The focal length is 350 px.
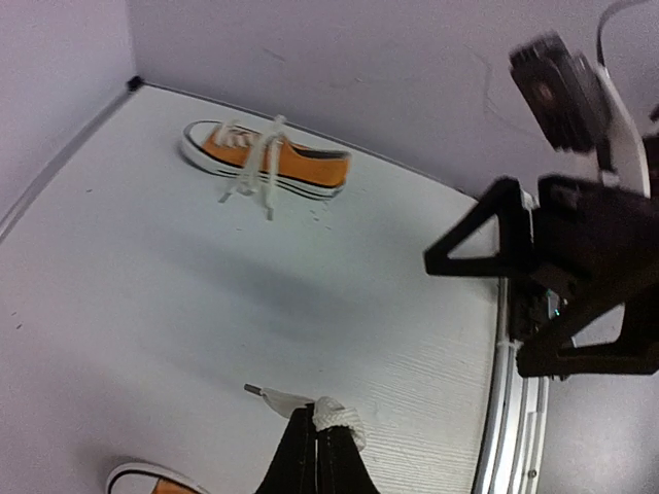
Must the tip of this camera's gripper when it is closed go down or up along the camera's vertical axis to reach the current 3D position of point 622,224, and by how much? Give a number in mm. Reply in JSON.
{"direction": "up", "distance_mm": 59}

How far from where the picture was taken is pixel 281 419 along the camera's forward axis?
0.335 meters

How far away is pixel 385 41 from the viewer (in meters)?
0.441

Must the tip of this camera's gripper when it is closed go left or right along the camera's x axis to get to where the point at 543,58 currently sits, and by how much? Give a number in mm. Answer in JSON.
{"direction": "right", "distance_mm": 90}

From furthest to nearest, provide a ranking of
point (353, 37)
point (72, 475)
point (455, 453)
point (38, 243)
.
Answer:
point (353, 37)
point (38, 243)
point (455, 453)
point (72, 475)

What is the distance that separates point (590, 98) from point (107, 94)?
0.714m

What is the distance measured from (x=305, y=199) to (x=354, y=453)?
0.440 m

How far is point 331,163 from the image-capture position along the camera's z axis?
45.7 cm

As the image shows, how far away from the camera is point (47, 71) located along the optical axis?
0.380m

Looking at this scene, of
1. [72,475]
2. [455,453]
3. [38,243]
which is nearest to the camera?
[72,475]

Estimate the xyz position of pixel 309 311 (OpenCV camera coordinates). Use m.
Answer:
(-0.013, 0.083, 0.406)

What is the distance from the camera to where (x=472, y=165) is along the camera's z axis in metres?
0.556

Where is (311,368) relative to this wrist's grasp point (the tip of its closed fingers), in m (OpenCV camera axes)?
(-0.011, 0.090, 0.277)

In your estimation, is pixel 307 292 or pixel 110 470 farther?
pixel 307 292

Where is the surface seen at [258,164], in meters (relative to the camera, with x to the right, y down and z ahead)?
(-0.082, -0.101, 0.451)

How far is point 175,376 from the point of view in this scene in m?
0.336

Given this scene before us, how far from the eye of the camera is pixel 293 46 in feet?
1.613

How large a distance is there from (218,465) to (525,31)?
2.068 feet

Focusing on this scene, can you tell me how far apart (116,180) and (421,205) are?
0.465 meters

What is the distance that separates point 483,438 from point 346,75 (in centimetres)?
54.8

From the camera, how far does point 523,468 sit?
12.77 inches

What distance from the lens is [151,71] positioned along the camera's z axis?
1.980 ft

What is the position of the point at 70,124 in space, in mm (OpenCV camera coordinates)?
(-435, -203, 480)

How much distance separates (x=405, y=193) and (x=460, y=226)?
35.6cm

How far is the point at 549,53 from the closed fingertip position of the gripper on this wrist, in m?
0.158

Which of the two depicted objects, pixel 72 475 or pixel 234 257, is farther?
pixel 234 257
